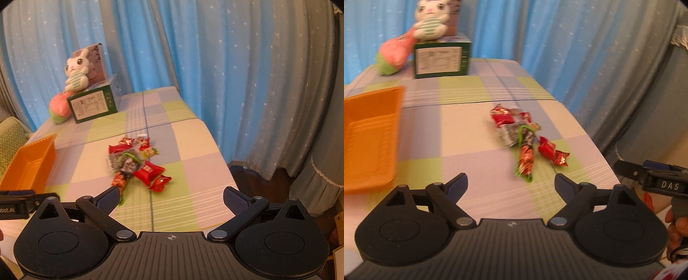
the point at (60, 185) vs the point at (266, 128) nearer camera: The point at (60, 185).
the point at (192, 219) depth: 257 mm.
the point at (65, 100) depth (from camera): 617 mm.
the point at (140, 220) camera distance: 267 mm.
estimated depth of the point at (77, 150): 460 mm.
